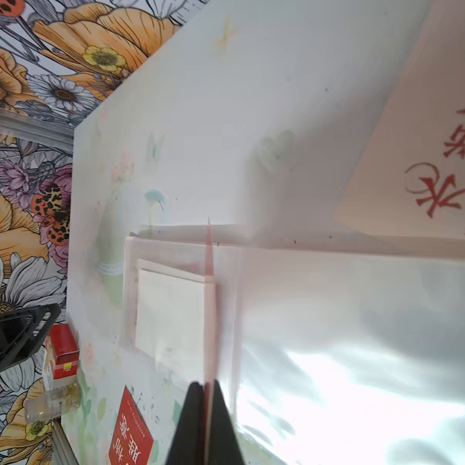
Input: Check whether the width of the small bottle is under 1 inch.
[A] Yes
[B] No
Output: B
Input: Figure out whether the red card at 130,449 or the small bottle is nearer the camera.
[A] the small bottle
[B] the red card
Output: B
